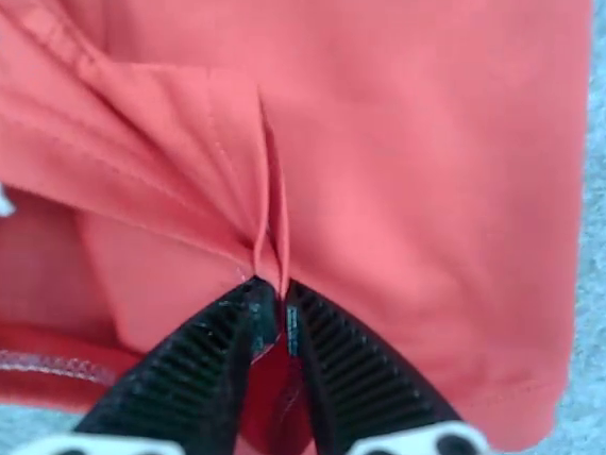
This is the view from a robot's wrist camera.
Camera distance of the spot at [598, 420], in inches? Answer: Maybe 7.4 inches.
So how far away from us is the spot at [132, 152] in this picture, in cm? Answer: That's 12.9 centimetres.
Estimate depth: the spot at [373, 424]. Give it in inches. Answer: 3.3 inches from the camera.
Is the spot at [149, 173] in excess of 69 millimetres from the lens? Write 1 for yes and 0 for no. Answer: 1
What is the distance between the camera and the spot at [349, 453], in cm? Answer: 7.6 centimetres, roughly.
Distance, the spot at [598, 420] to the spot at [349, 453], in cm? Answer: That's roughly 16.0 centimetres.
